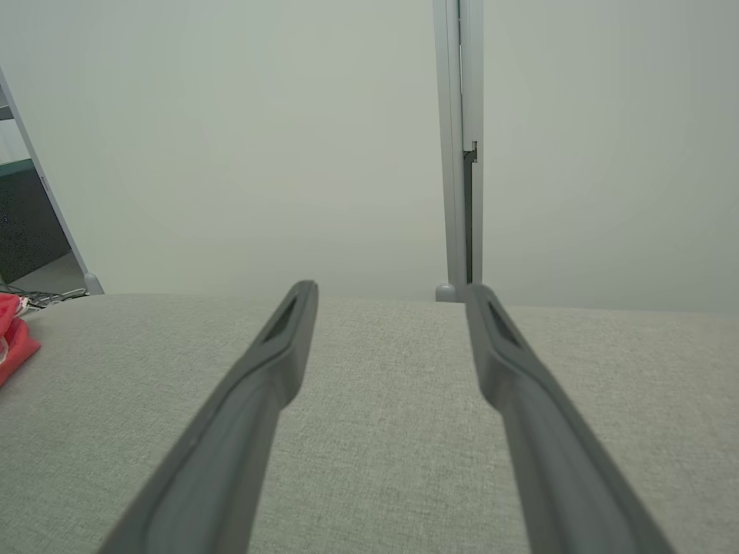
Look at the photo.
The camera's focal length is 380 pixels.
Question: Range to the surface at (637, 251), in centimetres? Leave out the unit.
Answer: 57.1

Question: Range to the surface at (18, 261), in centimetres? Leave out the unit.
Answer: 184.3

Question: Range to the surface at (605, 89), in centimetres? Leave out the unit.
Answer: 49.1

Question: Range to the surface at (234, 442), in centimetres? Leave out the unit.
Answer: 6.4

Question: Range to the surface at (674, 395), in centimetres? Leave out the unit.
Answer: 24.8

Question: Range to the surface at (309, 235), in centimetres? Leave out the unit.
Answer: 76.0

